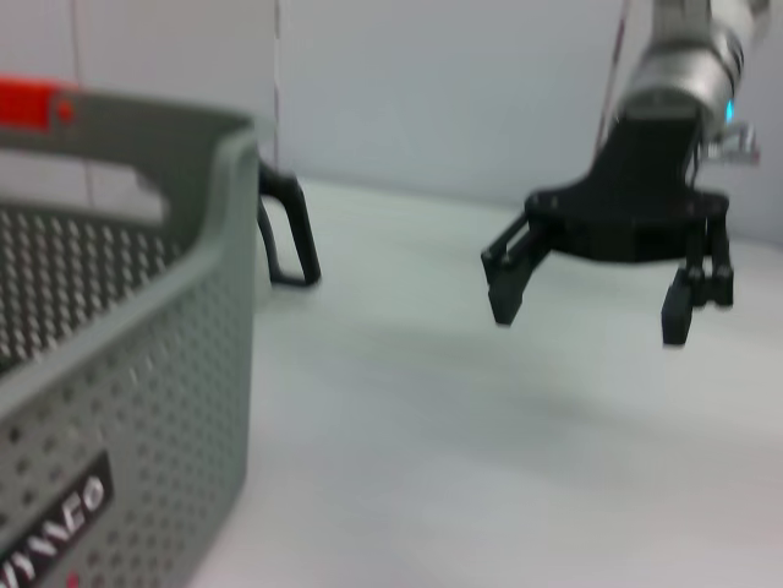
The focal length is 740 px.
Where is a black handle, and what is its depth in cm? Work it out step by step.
Position in the image: (278, 186)
Opposite edges: (272, 169), (298, 287)
Span in the image = √((298 - 272)² + (287 - 169)²) = 121 px
Physical span ≈ 9.4 cm
Distance = focal length × physical span / span in the image = 740 × 9.4 / 121 = 57.5 cm
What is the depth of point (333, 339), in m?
0.547
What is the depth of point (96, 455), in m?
0.227
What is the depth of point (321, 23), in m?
0.852
